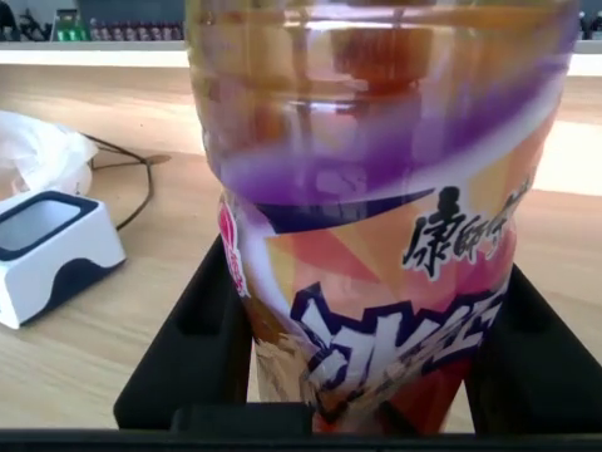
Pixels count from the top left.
Question: For this photo, is the spot at (279, 280) or the spot at (591, 136) closer to the camera?
Options: the spot at (279, 280) | the spot at (591, 136)
Answer: the spot at (279, 280)

Question: Which sits closer to the camera, the spot at (113, 170) or the spot at (354, 381), in this frame?
Options: the spot at (113, 170) | the spot at (354, 381)
Answer: the spot at (354, 381)

Question: From the camera's point of view, how much farther is the spot at (26, 147) than the spot at (92, 367)?
Options: 82 mm | 45 mm | 281 mm | 152 mm
Answer: 281 mm

Question: The spot at (157, 205) — depth?
Options: 315 mm | 905 mm | 1533 mm | 534 mm
Answer: 534 mm

